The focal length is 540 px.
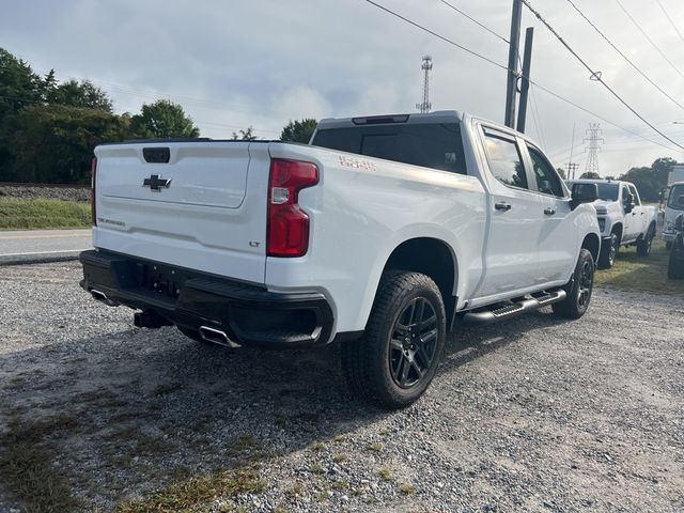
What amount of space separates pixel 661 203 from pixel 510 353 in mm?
18322

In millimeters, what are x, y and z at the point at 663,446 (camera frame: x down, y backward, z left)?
(1175, -3338, -1990)

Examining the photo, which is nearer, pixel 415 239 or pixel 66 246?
pixel 415 239

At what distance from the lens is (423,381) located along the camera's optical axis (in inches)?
149

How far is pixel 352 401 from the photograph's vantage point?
377 centimetres

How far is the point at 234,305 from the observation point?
2.77 meters

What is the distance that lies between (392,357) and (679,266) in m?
9.32

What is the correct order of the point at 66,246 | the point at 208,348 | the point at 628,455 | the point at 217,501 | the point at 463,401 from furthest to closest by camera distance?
the point at 66,246, the point at 208,348, the point at 463,401, the point at 628,455, the point at 217,501

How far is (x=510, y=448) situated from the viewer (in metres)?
3.20

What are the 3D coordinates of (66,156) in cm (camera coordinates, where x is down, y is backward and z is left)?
(-800, -4312, 2203)

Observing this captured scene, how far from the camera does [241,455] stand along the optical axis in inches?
117

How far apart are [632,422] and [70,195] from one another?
75.4 ft

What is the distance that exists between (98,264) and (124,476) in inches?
57.7

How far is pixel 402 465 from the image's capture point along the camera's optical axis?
295 cm

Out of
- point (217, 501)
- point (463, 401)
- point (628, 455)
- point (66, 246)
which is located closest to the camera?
point (217, 501)

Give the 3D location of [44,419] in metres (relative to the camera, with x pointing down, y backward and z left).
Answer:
(0.99, -3.28, 1.81)

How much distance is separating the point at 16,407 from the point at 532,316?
220 inches

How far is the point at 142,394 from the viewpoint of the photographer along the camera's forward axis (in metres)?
3.74

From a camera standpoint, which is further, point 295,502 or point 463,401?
point 463,401

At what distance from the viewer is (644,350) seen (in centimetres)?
545

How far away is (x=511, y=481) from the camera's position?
9.31 ft

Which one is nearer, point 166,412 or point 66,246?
point 166,412

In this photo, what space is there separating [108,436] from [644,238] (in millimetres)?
14954
